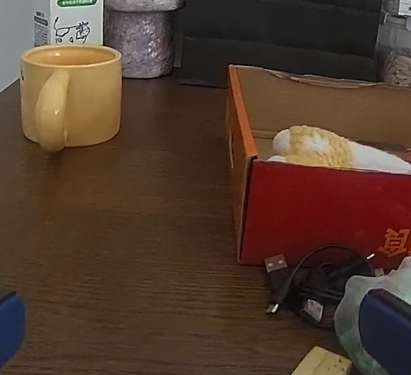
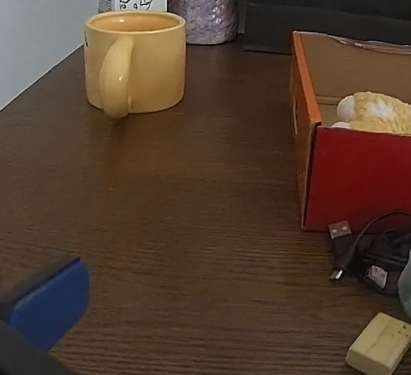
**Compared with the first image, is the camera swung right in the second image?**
no

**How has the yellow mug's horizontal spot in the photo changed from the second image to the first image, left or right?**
left

